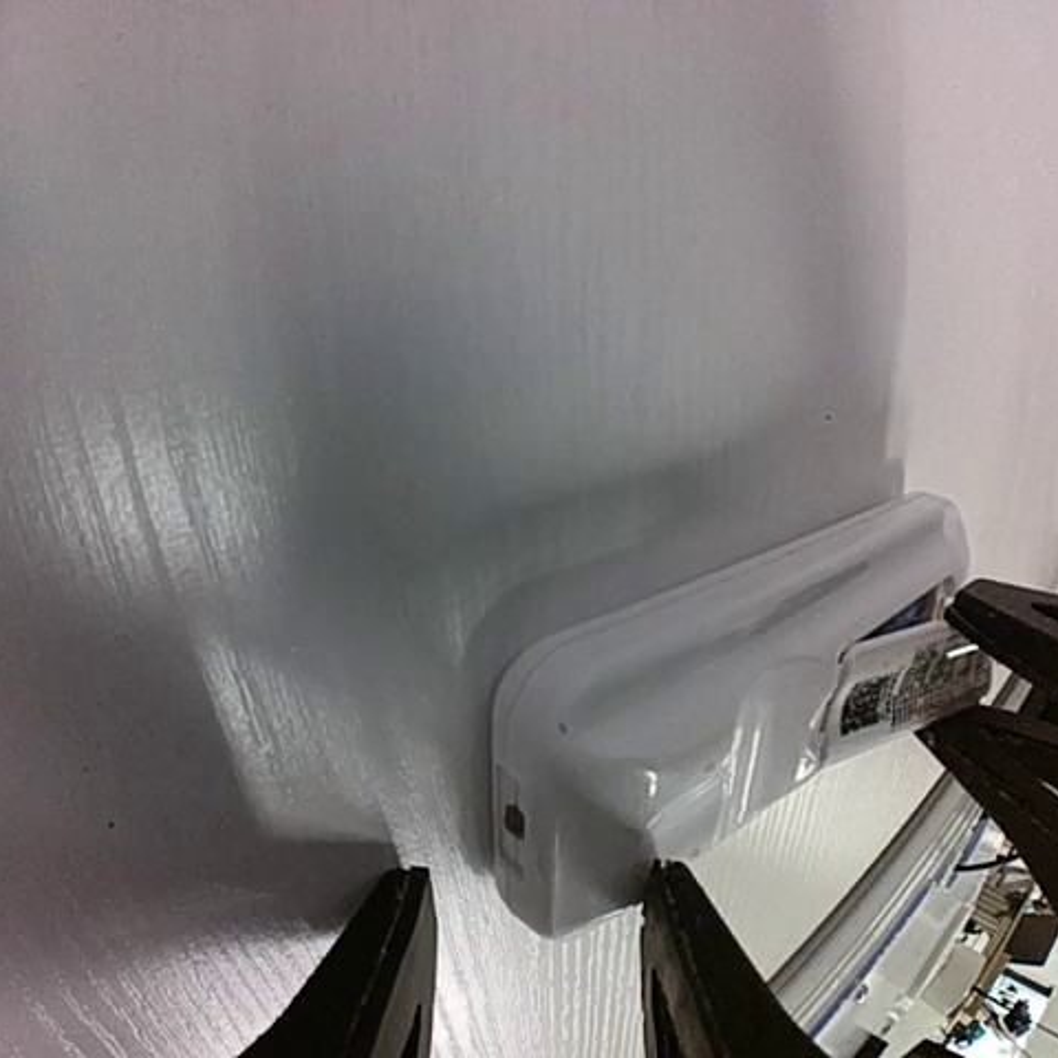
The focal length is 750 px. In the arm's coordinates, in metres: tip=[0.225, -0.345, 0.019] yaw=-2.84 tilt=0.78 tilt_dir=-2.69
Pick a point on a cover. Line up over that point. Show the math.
Cover: at (904, 686)
Where the gripper would land: (532, 904)
Offset right in the picture ≈ 0.073 m
Offset up in the picture ≈ 0.011 m
Picture right, in the arm's axes = (cos(yaw), sin(yaw)) = (cos(-2.84), sin(-2.84)) = (-0.955, -0.297)
Picture up, in the arm's axes = (-sin(yaw), cos(yaw)) = (0.297, -0.955)
Move = offset right × picture right + offset up × picture up = 0.073 × (-0.955, -0.297) + 0.011 × (0.297, -0.955) = (-0.066, -0.032) m
Target = tip + move = (0.225, -0.345) + (-0.066, -0.032) = (0.159, -0.377) m
Length of the move = √((-0.066)² + (-0.032)²) = 0.073 m
Lined up before the move (within 0.02 m)? 0.073 ≥ 0.02, so no
